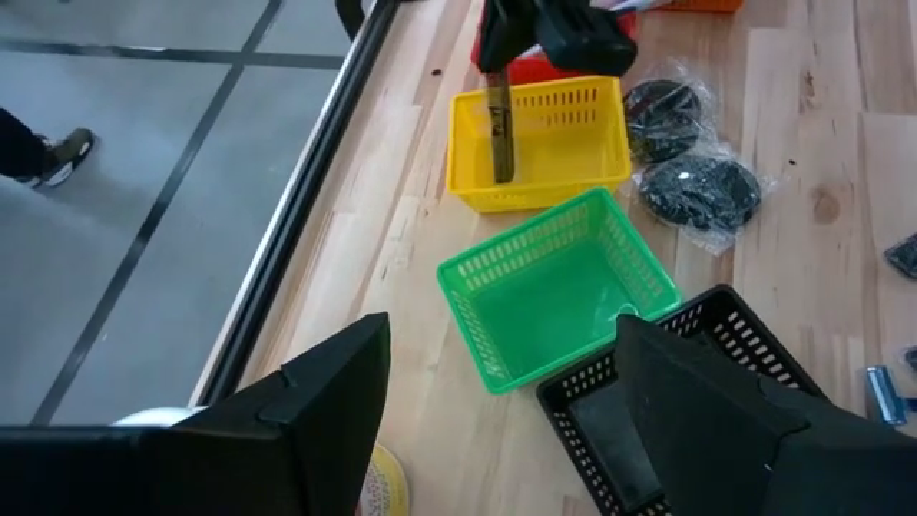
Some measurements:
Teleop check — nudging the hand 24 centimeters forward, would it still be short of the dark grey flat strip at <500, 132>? yes
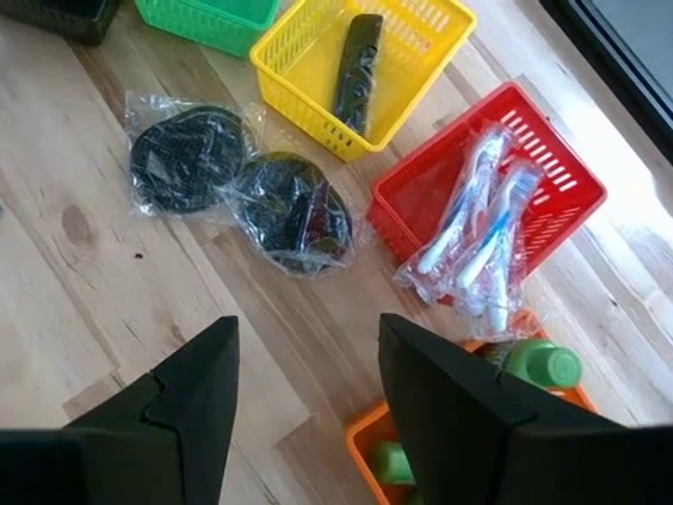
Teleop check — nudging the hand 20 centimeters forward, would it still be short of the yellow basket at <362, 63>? yes
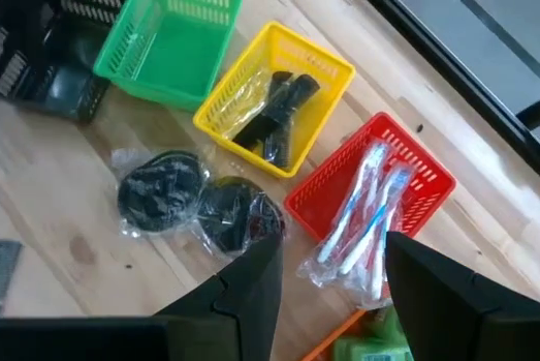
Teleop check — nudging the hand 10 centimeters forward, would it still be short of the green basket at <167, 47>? yes
